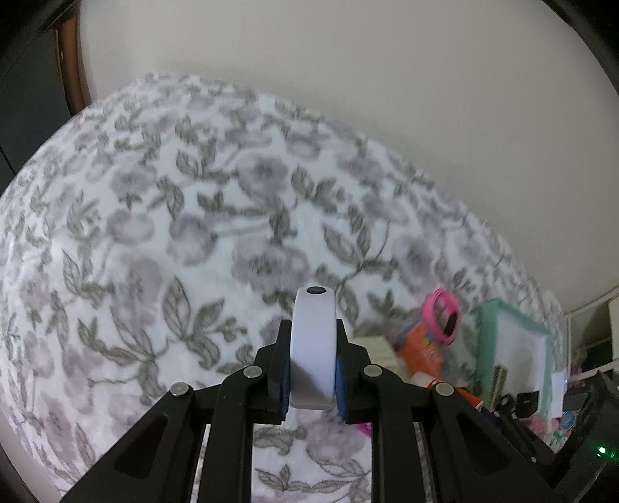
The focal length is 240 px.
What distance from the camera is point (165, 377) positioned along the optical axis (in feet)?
0.516

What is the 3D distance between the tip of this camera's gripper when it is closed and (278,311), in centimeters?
8.1

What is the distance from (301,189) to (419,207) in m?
0.173

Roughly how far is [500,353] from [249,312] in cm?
34.1

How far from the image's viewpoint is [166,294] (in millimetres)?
185

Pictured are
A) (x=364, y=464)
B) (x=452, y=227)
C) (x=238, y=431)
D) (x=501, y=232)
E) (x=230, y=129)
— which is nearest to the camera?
(x=238, y=431)

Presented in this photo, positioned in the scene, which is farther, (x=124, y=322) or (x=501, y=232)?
(x=501, y=232)

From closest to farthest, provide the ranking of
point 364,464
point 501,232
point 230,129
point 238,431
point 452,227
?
point 238,431, point 364,464, point 230,129, point 452,227, point 501,232

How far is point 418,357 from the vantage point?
0.645ft

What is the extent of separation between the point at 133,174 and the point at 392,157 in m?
0.385

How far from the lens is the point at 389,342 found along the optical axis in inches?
8.60

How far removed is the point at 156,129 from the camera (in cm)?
26.6

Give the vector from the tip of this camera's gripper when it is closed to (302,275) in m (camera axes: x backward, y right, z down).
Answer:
(-0.096, -0.005, -0.026)

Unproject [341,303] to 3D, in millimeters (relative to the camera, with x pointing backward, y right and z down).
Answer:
(-224, 31, 36)

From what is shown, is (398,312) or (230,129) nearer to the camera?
(398,312)

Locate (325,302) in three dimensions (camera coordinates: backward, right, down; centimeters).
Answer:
(-10.9, 0.8, 1.7)

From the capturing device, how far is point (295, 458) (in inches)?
6.07

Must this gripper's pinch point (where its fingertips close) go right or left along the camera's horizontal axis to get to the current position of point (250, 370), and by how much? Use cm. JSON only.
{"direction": "left", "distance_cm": 2.1}

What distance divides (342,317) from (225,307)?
10.7 centimetres

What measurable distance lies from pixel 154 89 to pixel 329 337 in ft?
1.860

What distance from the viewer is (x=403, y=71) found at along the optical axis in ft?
0.833

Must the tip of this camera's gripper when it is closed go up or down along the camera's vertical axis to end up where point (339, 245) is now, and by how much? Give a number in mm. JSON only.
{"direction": "up", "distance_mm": 57}

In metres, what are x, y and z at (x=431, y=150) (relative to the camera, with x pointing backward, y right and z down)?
(-0.333, 0.211, -0.197)

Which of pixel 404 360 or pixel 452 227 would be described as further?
pixel 452 227

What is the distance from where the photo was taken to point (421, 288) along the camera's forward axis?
0.835 feet

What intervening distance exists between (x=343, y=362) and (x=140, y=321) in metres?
0.183

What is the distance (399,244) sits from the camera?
0.269 metres
